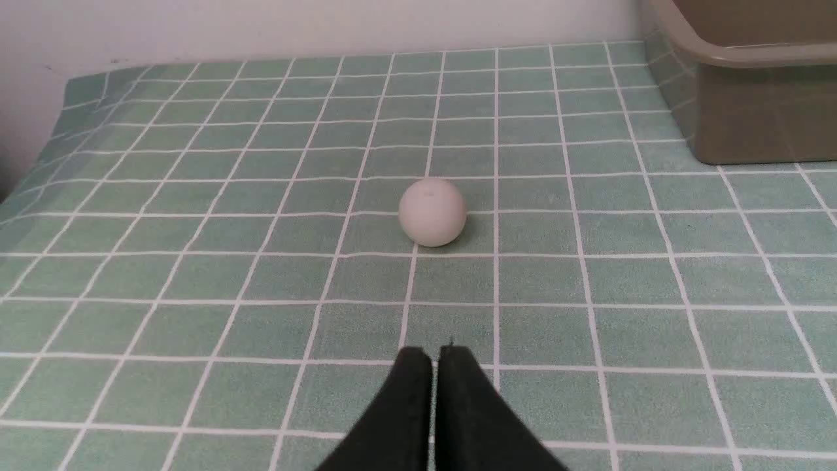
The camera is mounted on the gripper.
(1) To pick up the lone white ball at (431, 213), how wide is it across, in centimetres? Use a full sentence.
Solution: The lone white ball at (431, 213) measures 4.7 cm across.
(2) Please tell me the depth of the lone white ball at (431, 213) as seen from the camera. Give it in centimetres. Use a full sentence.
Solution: The distance from the camera to the lone white ball at (431, 213) is 40.3 cm.
